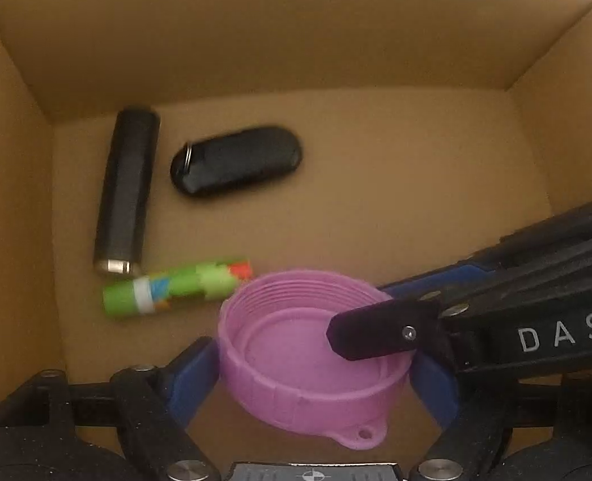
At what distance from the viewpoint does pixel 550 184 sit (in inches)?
9.38

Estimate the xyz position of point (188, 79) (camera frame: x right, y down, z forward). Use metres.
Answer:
(-0.051, -0.076, 0.187)

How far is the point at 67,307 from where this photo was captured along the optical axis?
0.542ft

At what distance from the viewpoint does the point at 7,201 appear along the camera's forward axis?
12.1 cm

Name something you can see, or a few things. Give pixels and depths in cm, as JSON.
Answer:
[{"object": "cardboard box", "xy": [256, 5], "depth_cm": 15.3}, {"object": "black cylinder", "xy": [126, 191], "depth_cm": 16.7}, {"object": "green tube", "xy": [172, 294], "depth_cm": 16.5}, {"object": "pink screw lid", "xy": [307, 357], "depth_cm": 15.0}, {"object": "black key fob", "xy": [237, 161], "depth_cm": 19.0}]

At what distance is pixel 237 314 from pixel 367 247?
7.8cm

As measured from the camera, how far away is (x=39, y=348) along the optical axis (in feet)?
0.437

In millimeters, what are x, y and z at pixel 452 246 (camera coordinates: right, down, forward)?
(82, 3, 212)

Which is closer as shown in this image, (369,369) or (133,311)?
(369,369)

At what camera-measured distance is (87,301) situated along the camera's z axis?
6.64 inches

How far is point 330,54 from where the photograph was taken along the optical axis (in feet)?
0.638

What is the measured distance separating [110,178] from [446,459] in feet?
0.531

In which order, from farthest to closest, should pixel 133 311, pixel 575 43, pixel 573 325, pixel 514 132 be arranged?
pixel 514 132
pixel 575 43
pixel 133 311
pixel 573 325

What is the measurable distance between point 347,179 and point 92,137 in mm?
129

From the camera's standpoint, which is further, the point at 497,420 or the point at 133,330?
the point at 133,330

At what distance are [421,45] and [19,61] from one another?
19.1cm

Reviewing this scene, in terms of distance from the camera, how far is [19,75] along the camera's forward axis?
13.5cm

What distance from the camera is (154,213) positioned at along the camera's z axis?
185 millimetres
